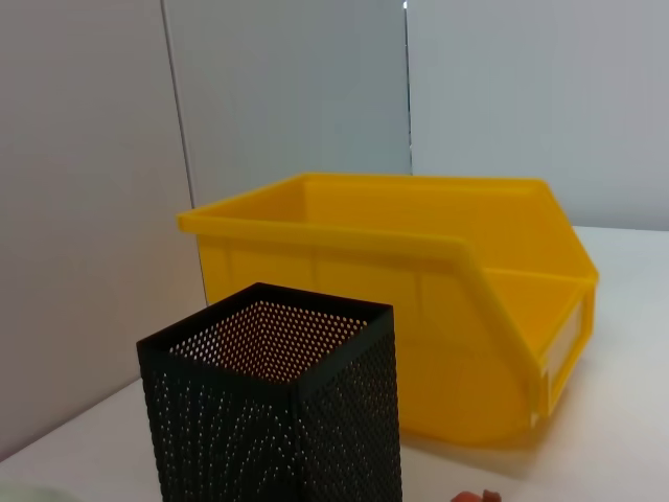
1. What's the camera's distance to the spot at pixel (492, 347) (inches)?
11.8
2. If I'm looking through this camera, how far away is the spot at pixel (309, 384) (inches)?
8.0
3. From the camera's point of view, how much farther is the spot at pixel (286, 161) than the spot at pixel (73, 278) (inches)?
7.2
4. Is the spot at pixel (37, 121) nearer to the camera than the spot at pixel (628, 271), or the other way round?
spot at pixel (37, 121)
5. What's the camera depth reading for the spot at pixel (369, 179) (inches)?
18.0
